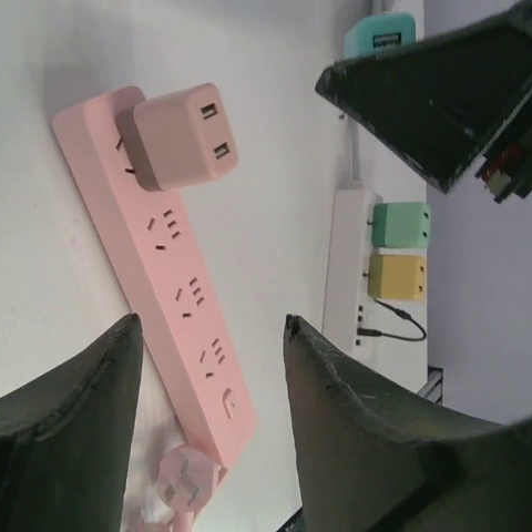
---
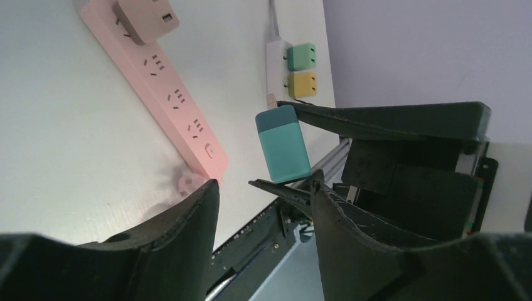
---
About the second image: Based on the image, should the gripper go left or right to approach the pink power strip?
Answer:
left
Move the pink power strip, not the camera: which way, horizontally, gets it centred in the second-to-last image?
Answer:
right
